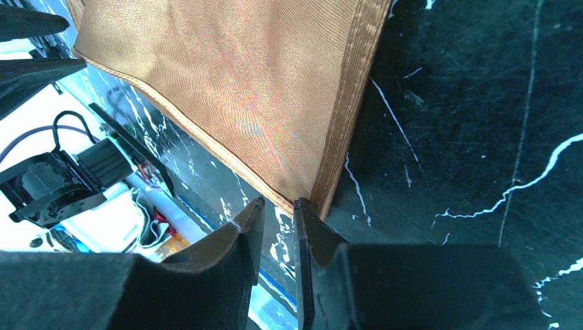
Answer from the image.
Camera distance of the spot at (550, 203)? I need it in inches. Roughly is fine. Tell me briefly.
The distance between the lens and the spot at (550, 203) is 3 inches.

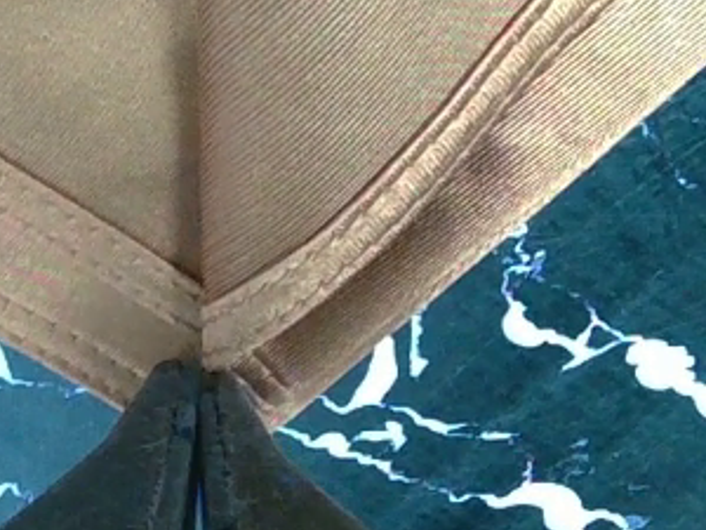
Camera distance of the spot at (163, 95)? I need it in inches. Roughly is fine. Tell me briefly.
The distance between the lens and the spot at (163, 95) is 5 inches.

